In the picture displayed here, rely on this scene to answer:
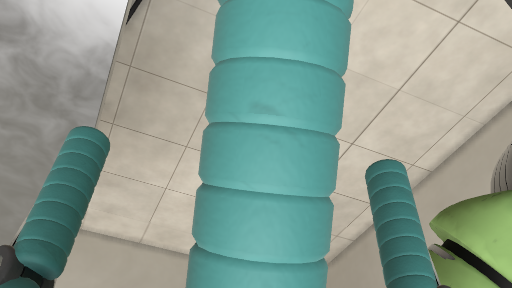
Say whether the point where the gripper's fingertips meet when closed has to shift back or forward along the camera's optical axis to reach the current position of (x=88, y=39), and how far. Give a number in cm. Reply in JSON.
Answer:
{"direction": "forward", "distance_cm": 45.4}

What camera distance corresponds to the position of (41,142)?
72.4cm

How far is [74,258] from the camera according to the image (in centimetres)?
213.1

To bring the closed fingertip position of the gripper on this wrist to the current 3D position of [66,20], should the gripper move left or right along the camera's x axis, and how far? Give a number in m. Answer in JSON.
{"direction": "left", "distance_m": 0.240}

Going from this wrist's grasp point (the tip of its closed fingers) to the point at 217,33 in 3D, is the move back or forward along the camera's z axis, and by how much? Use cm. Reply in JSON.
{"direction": "back", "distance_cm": 8.7}

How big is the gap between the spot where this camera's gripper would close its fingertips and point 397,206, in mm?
58

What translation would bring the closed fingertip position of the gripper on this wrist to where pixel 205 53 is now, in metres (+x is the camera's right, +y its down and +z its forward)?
(-0.167, -0.287, 1.354)

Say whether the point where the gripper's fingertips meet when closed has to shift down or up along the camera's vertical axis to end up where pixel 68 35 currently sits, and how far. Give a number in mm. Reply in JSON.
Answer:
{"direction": "up", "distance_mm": 125}

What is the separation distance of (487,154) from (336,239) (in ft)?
2.954

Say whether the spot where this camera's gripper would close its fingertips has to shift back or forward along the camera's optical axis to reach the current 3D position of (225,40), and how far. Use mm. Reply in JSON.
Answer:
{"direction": "back", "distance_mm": 89}

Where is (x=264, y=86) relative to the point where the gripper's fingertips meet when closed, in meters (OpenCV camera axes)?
(0.003, 0.012, -0.091)

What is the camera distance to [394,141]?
1768 millimetres

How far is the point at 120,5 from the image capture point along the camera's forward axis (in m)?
0.549

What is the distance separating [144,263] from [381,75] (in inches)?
59.19

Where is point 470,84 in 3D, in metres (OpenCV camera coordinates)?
(0.757, -0.210, 1.562)

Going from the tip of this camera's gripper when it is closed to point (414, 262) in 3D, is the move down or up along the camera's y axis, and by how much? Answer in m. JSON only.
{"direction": "down", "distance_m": 0.049}

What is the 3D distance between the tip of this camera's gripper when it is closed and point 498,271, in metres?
0.181

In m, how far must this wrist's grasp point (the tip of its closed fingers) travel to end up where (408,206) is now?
0.060

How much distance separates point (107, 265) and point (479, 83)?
1.828m

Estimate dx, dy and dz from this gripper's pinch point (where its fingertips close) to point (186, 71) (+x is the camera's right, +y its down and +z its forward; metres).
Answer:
(-0.240, -0.235, 1.407)
